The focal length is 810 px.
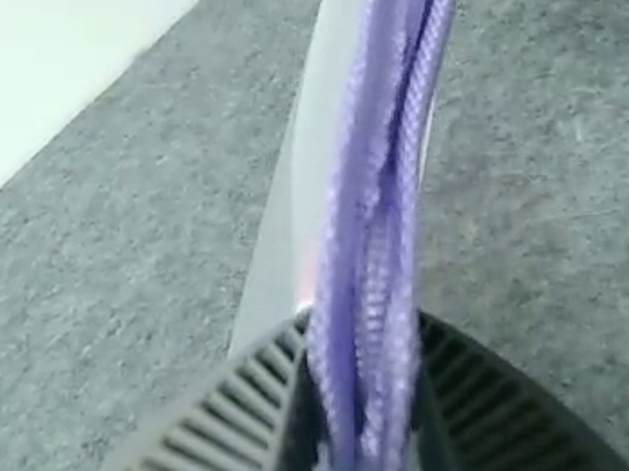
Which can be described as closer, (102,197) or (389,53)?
(389,53)

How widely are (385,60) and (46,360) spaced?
31.5 cm

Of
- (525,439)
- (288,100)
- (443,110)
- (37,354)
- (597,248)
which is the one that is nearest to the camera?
(525,439)

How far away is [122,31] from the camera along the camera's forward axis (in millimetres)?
530

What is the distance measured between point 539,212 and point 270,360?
0.220m

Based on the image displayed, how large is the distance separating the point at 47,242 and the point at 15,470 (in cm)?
13.5

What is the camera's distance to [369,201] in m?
0.122

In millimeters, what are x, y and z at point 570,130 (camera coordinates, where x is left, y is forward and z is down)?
(-106, 330, -44)

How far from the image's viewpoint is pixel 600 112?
32.8cm

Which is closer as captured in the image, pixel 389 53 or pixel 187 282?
pixel 389 53

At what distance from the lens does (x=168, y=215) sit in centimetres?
42.4

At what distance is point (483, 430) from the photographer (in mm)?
99

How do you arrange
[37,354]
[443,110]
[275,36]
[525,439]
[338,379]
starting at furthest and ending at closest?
[275,36]
[37,354]
[443,110]
[338,379]
[525,439]

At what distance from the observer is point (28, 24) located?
1.621 ft

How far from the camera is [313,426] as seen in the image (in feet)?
0.373

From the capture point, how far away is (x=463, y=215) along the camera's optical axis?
0.330 m

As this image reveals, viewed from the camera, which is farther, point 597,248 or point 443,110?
point 443,110

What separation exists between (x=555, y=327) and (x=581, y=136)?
0.090 meters

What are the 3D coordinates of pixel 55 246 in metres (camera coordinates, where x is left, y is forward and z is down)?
(0.136, 0.454, 0.005)

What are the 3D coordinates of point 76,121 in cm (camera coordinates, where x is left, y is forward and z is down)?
(14.7, 52.8, -7.2)

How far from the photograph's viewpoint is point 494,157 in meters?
0.341

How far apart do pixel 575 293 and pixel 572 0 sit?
0.168 m
